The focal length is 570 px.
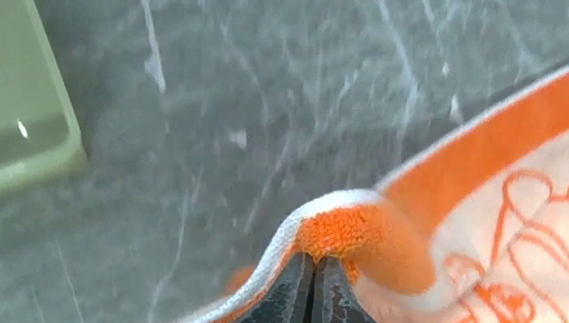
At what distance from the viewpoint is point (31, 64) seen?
0.41 metres

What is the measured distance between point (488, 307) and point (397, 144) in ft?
0.47

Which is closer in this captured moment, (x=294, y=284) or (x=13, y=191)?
(x=294, y=284)

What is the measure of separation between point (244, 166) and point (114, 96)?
10.4 centimetres

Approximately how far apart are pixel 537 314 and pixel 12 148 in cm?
39.7

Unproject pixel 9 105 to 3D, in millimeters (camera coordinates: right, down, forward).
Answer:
(-185, -37, 404)

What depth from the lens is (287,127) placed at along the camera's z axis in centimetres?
43.3

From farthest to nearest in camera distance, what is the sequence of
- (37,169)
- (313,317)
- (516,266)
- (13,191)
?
(516,266)
(13,191)
(37,169)
(313,317)

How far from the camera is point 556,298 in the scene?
430 millimetres

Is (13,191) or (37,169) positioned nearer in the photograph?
(37,169)

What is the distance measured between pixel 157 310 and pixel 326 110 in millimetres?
192

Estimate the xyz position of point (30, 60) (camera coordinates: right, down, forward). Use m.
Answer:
(-0.173, -0.068, 0.412)

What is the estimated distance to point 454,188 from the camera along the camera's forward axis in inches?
17.20

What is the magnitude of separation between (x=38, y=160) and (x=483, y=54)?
349 mm

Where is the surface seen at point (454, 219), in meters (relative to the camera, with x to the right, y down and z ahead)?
(0.134, 0.045, 0.429)

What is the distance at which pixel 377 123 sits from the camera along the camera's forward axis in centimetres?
44.4

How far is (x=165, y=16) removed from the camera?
0.44m

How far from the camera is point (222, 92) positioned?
0.43m

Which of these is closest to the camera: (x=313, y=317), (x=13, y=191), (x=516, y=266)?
(x=313, y=317)

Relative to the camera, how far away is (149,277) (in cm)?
39.6

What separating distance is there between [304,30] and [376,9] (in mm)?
64

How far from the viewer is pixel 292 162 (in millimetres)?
427

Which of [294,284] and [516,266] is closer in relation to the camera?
[294,284]
